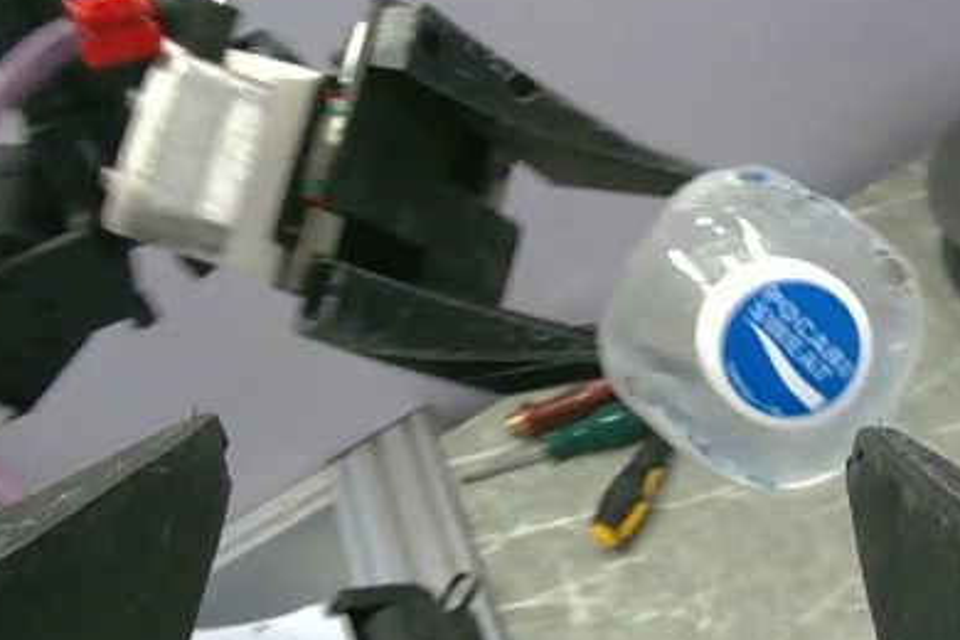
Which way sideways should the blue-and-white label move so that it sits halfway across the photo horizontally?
left
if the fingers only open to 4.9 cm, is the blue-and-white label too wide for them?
no
